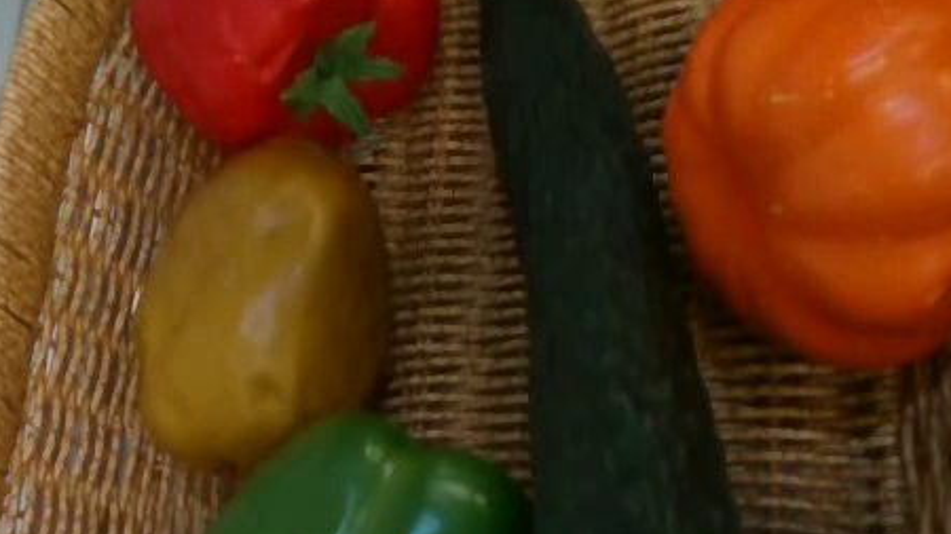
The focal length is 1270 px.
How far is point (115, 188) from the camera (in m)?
0.36
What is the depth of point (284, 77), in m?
0.33
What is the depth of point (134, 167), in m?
0.36
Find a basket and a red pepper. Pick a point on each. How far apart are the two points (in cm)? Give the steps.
Basket: pixel (922, 503), depth ~ 26.9 cm
Red pepper: pixel (265, 43), depth ~ 31.9 cm
Gap in the image plane ~ 18.3 cm
Depth gap = 31.9 - 26.9 = 5.0 cm
Straight-line distance = sqrt(gap in the image plane**2 + depth gap**2) = sqrt(18.3**2 + 5.0**2) = 19.0 cm
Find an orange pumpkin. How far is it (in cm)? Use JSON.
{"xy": [856, 123], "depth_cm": 22.8}
